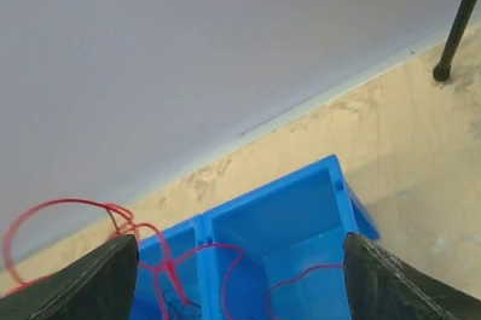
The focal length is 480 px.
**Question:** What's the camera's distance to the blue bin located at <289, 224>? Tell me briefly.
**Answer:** Its depth is about 51.6 centimetres.

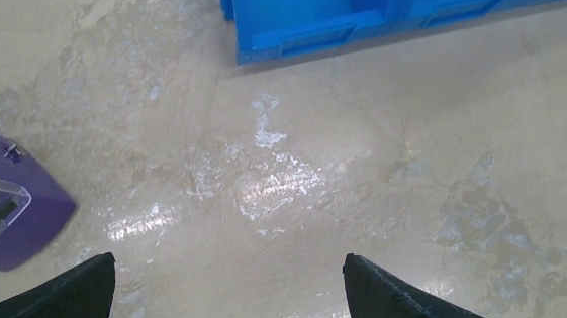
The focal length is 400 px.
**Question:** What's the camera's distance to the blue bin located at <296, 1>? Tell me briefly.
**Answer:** Its depth is about 41.5 centimetres.

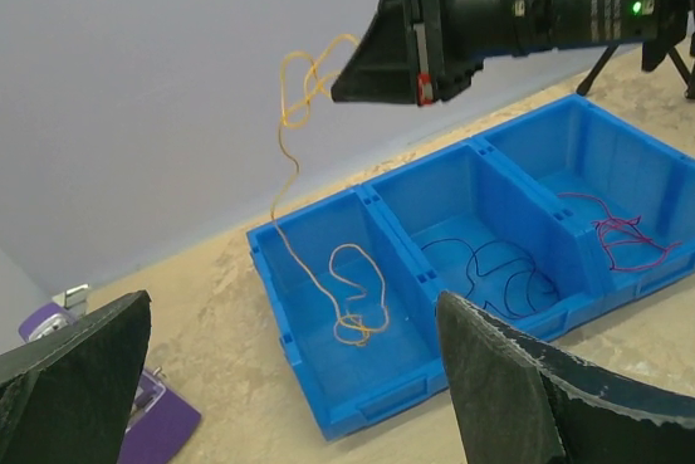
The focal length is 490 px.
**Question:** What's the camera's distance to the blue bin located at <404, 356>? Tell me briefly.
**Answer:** Its depth is about 53.9 centimetres.

